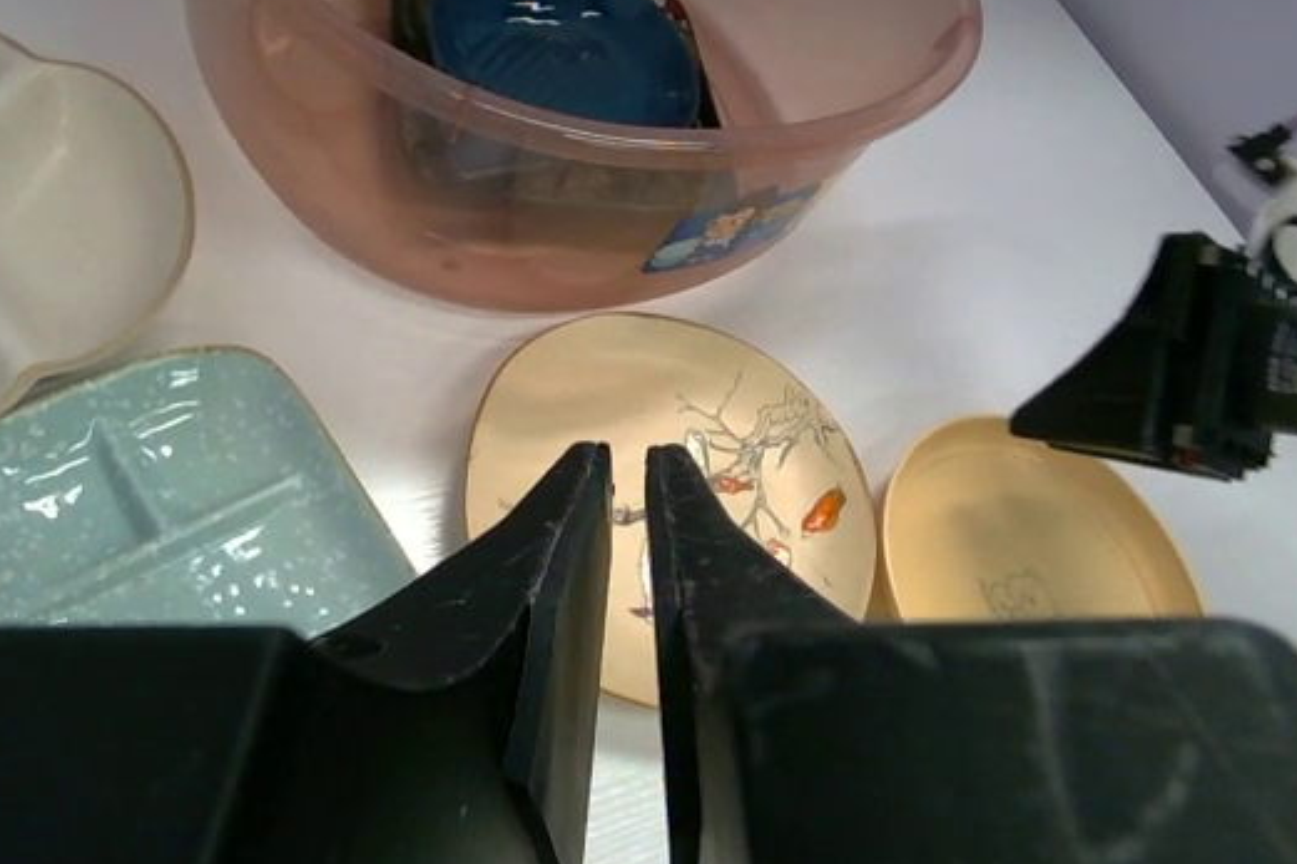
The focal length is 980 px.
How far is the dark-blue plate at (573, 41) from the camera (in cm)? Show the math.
Real size: about 15.8 cm
Edge pixels: (431, 8), (694, 61)
Apparent size = sqrt((694 - 431)^2 + (61 - 8)^2) = 268 px
Depth = focal length * real size / apparent size = 980 * 15.8 / 268 = 57.8 cm
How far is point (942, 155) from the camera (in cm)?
70.8
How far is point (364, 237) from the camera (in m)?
0.450
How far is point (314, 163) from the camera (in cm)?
43.0
